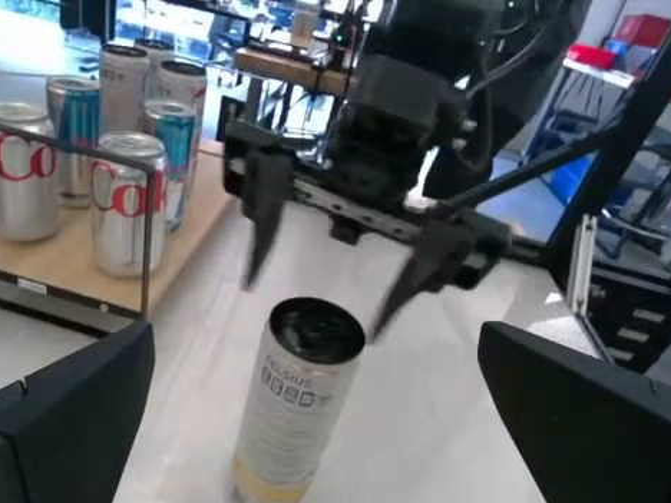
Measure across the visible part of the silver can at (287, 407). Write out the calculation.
True size ≈ 5.2 cm
Edges: (248, 394), (335, 423)
Size in the image = sqrt((335 - 248)^2 + (423 - 394)^2) = 92 px
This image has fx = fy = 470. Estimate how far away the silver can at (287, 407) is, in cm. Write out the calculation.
Distance = focal length * true size / size in the image = 470 * 5.2 / 92 = 26.6 cm
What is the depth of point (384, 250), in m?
0.692
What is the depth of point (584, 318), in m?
0.642
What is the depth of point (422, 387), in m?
0.473
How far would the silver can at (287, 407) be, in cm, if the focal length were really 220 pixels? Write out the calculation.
Distance = focal length * true size / size in the image = 220 * 5.2 / 92 = 12.4 cm
